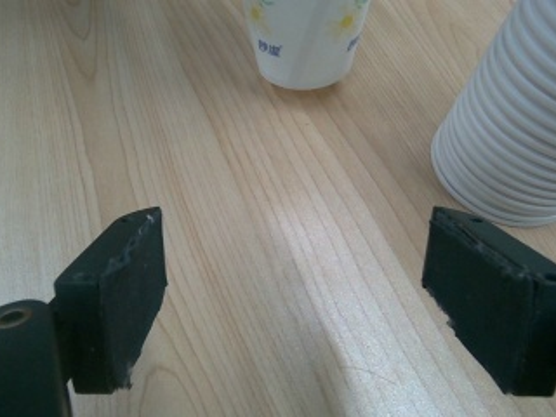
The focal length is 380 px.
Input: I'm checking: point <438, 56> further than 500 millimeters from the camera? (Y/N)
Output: N.
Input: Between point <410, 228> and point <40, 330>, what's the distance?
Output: The distance is about 157 millimeters.
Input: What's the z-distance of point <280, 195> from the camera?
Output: It's 185 millimeters away.
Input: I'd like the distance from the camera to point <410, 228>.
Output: Around 179 millimeters.
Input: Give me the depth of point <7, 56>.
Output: It's roughly 229 millimeters from the lens.
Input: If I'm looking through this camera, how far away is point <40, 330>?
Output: It's 59 millimeters away.
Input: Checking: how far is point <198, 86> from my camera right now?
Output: The camera is 221 millimeters from point <198, 86>.
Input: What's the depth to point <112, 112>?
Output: It's about 209 millimeters away.
